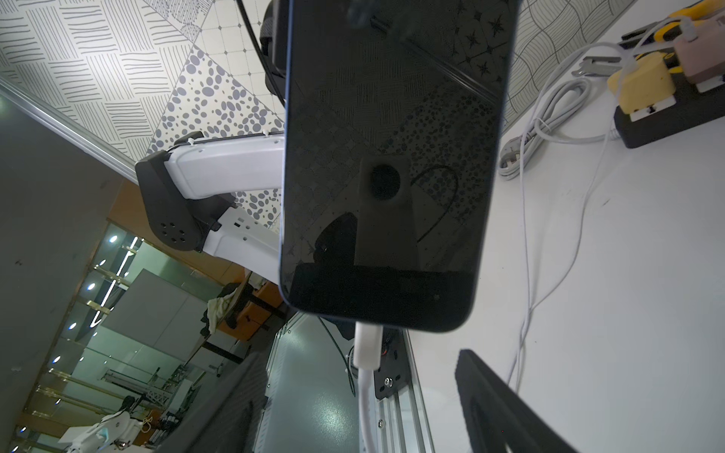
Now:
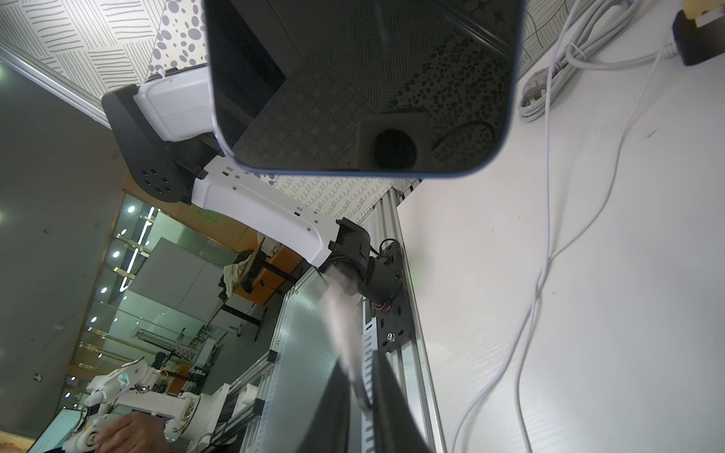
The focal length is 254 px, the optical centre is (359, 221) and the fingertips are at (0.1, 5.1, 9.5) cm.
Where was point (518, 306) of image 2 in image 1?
[505, 353]
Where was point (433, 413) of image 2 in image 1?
out of view
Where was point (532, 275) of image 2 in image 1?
[516, 324]
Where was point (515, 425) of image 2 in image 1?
out of view
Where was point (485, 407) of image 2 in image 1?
out of view
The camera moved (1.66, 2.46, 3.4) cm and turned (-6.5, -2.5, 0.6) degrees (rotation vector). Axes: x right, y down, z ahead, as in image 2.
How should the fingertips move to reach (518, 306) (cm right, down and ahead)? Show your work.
Same point in image 1: (505, 353)
Lens distortion: small, but non-square pixels can throw off triangulation
Depth by eye ≈ 27.6 cm
Right of the camera ≈ 17.3 cm
Down from the camera ≈ 8.6 cm
Offset = (right, down, depth) - fingertips = (17.3, 8.6, 27.6) - (0.1, 5.1, 9.5) = (17.2, 3.5, 18.1) cm
If I closed now, would that point be between the fingertips? no
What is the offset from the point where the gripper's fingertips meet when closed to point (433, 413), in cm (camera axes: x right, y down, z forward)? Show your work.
Same point in image 1: out of view, so can't triangulate
Depth by eye ≈ 29.0 cm
Right of the camera ≈ 8.5 cm
Down from the camera ≈ 20.5 cm
Offset = (right, down, depth) - fingertips = (8.5, 20.5, 29.0) - (0.1, 5.1, 9.5) = (8.4, 15.4, 19.5) cm
If I closed now, would that point be between the fingertips? no
